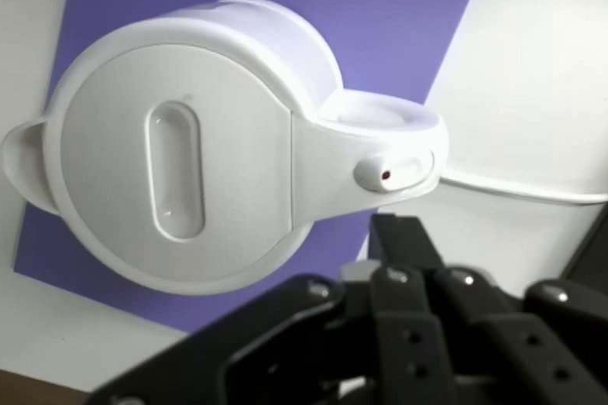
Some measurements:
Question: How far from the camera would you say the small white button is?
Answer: 241mm

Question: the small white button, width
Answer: 17mm

